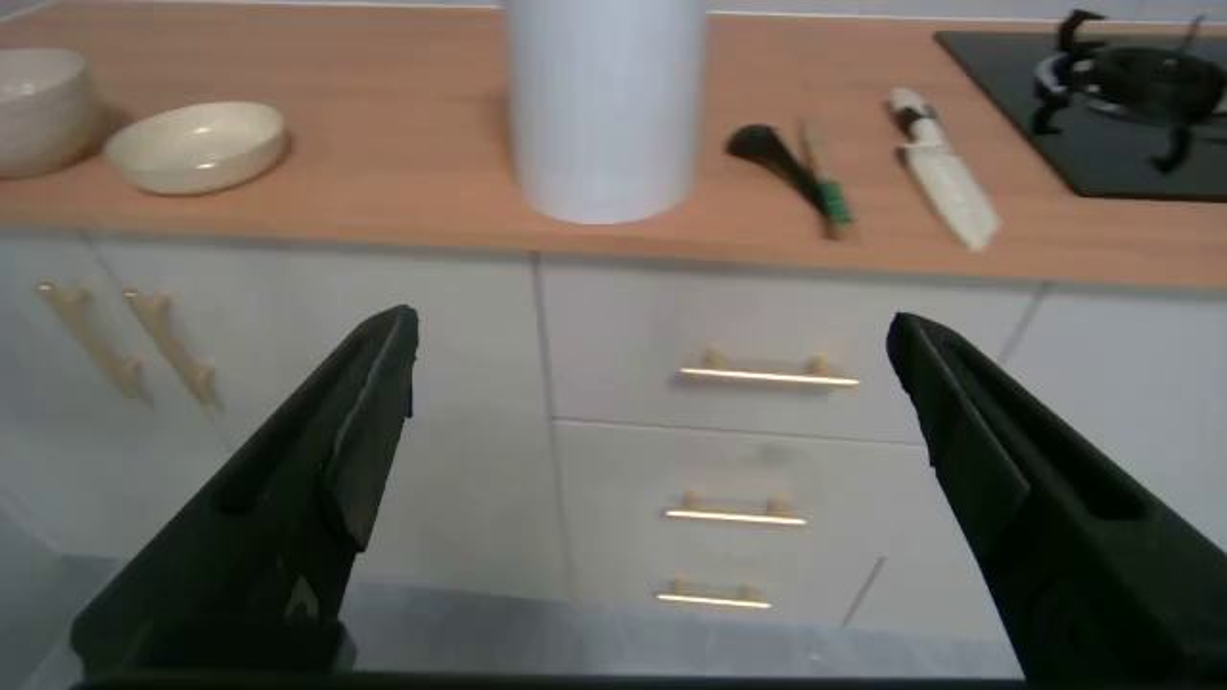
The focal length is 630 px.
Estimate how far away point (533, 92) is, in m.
0.386
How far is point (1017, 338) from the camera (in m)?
0.467
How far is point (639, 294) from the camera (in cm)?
47.1
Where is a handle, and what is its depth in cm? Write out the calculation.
Pixel: (121, 370)
Endpoints: (60, 289), (141, 389)
Apparent size = √((141 - 60)² + (389 - 289)²) = 129 px
Real size ≈ 11.7 cm
Distance from the camera = focal length × real size / apparent size = 630 × 11.7 / 129 = 57.1 cm
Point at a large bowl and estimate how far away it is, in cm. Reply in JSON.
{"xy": [48, 96], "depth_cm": 46.7}
